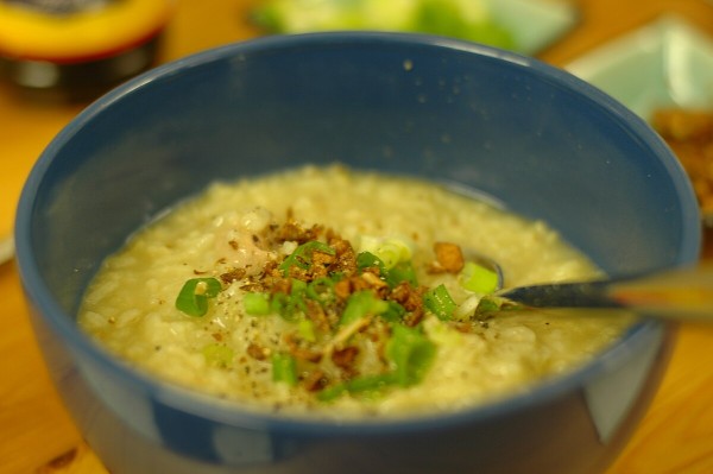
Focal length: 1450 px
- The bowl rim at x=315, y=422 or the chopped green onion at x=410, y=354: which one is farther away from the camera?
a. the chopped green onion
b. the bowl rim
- a. the chopped green onion
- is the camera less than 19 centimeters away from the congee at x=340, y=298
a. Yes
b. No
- b. No
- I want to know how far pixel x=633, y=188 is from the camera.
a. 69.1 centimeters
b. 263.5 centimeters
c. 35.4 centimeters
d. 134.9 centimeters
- c. 35.4 centimeters
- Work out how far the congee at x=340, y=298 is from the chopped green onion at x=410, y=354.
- 2.3 centimeters.
